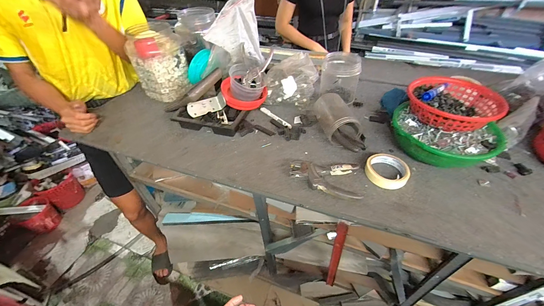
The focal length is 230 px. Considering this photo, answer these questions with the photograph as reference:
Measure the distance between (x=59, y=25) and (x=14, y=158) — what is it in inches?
52.14

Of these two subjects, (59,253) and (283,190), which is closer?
(283,190)

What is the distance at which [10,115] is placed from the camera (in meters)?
1.522

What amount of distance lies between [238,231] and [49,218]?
56.20 inches

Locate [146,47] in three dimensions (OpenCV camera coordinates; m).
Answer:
(-0.391, -0.329, 0.715)

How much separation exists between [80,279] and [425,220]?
1798 millimetres

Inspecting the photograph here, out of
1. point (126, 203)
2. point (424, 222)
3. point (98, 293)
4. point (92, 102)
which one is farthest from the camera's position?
point (98, 293)

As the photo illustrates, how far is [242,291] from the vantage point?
4.258 feet

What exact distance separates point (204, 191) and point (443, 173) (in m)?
0.699

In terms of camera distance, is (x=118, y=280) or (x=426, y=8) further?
(x=426, y=8)

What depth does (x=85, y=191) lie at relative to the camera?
176.1cm

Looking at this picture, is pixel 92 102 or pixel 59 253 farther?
pixel 59 253

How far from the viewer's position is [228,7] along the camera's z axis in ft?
2.170

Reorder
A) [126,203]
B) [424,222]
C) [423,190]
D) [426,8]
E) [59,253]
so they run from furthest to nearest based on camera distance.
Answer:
[426,8] → [59,253] → [126,203] → [423,190] → [424,222]

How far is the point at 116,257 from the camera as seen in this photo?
4.746 feet

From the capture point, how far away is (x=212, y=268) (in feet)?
3.802

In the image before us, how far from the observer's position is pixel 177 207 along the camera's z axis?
41.76 inches

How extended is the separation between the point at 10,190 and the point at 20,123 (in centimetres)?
45.8

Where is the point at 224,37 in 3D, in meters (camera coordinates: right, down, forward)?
(-0.145, -0.350, 0.698)

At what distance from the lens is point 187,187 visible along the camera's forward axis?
82.7 centimetres

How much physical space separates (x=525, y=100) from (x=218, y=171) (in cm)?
85.4

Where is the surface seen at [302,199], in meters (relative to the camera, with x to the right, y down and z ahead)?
(0.069, 0.105, 0.518)

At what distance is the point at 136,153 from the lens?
63.9cm
